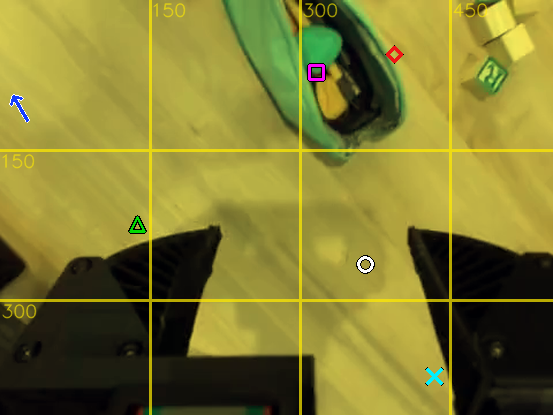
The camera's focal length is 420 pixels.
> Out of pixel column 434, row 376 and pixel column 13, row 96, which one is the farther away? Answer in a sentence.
Of pixel column 434, row 376 and pixel column 13, row 96, the camera is farther from pixel column 434, row 376.
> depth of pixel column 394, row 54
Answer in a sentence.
Relative to the camera, pixel column 394, row 54 sits at a depth of 17.1 inches.
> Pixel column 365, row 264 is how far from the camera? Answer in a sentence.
From where the picture was taken, pixel column 365, row 264 is about 17.7 inches away.
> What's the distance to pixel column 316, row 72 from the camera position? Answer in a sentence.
Relative to the camera, pixel column 316, row 72 sits at a depth of 15.5 inches.
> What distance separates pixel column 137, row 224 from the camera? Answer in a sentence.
Pixel column 137, row 224 appears at a camera distance of 16.7 inches.
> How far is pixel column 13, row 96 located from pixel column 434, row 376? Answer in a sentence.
The actual distance between pixel column 13, row 96 and pixel column 434, row 376 is close to 20.3 inches.
